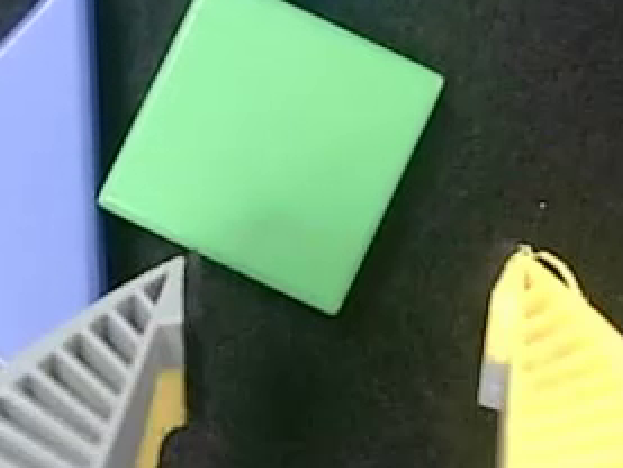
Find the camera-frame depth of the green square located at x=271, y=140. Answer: Estimated at 13.2cm.
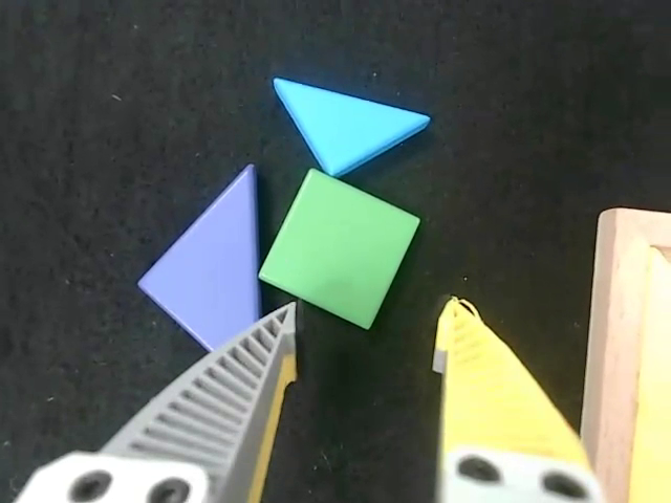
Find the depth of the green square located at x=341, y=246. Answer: Estimated at 13.2cm.
